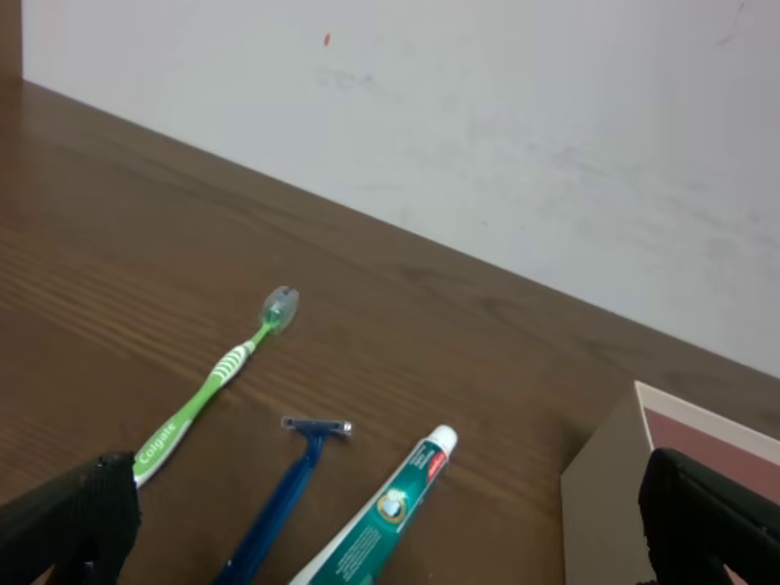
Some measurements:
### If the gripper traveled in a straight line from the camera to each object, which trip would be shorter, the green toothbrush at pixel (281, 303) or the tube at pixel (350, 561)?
the tube

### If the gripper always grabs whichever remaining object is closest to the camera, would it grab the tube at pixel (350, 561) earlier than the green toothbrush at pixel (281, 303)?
yes

